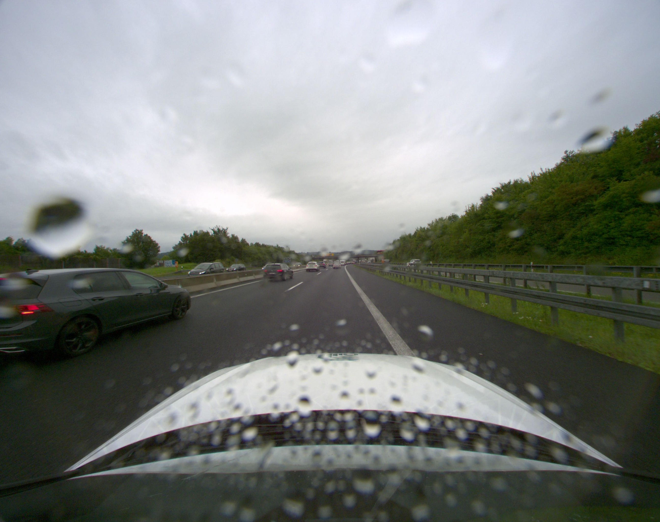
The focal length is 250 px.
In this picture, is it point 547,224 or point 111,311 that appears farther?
point 547,224

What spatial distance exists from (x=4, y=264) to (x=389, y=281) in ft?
230

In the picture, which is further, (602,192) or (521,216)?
(521,216)

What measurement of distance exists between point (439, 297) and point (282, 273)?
13074mm

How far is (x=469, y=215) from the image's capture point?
152 feet

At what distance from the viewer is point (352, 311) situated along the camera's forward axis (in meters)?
7.46

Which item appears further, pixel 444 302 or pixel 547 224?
pixel 547 224

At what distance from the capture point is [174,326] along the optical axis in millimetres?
6043

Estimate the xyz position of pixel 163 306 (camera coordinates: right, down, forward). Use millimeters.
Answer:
(-4270, 1147, 6157)

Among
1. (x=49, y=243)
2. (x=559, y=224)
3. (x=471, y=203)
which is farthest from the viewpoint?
(x=49, y=243)

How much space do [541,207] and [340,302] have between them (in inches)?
1111

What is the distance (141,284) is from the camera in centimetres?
564

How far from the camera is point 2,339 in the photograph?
3239 millimetres

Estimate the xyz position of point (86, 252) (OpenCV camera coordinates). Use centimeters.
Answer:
(-6560, -182, 6526)

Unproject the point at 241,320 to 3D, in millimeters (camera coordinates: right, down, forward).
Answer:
(-2439, 1578, 6453)

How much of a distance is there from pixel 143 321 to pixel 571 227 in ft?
106

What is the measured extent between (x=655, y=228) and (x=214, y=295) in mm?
28318

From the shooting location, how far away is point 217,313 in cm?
744

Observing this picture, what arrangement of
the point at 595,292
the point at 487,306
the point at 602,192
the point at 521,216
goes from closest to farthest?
1. the point at 487,306
2. the point at 595,292
3. the point at 602,192
4. the point at 521,216

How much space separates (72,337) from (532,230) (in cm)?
3531

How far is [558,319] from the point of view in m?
5.89

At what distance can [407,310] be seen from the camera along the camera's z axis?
748cm

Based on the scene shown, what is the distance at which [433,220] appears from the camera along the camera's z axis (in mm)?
77833
